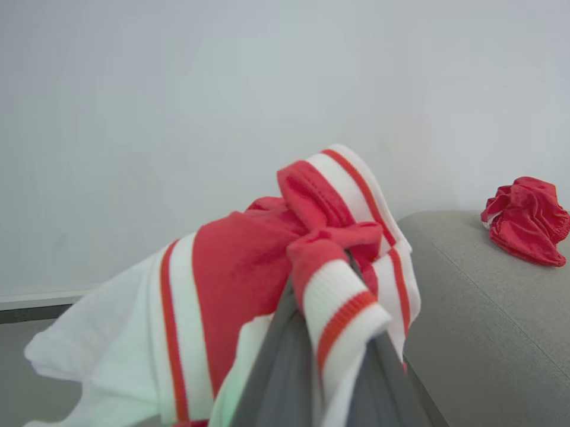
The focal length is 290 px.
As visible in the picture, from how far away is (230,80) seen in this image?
0.499m

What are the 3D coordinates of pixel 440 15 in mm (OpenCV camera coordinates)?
(301, -386, 535)

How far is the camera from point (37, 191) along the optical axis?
0.504 metres

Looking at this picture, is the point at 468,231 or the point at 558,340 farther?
the point at 468,231

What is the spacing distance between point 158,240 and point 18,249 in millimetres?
227

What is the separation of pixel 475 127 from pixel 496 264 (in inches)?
16.15

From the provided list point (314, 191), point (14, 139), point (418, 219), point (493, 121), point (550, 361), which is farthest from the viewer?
point (493, 121)

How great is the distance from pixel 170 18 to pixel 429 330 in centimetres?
66.7

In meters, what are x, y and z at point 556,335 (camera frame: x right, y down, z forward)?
(0.401, 0.182, 0.368)

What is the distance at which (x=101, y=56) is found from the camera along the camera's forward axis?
43.5 cm

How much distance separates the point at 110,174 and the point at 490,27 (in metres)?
0.810

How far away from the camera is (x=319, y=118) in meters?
0.581

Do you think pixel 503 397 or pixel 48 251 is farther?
pixel 48 251

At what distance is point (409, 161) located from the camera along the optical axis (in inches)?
28.04

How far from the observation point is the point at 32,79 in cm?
42.5

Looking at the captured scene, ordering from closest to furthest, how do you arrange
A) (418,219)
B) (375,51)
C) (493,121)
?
(375,51), (418,219), (493,121)

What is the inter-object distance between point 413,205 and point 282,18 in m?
0.578

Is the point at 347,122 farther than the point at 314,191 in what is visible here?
Yes

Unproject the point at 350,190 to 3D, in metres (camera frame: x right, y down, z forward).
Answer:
(0.027, -0.009, 0.115)

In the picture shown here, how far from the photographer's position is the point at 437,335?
49.2cm

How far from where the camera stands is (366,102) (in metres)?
0.591

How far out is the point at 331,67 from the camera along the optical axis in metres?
0.534

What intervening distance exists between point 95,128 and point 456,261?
25.82 inches
